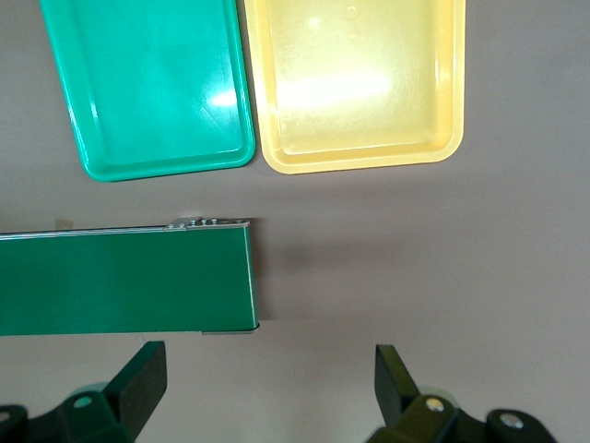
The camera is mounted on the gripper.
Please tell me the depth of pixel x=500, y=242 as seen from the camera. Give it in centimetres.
Roughly 52.0 centimetres.
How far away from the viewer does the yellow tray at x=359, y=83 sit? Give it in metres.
Roughly 0.478 metres.
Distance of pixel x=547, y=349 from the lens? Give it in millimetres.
Roughly 557 millimetres.
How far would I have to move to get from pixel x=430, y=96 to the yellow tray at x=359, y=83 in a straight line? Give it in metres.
Roughly 0.096 metres.
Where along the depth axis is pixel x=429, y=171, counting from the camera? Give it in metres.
Roughly 0.502 metres.
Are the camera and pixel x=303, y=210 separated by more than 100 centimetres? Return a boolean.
False
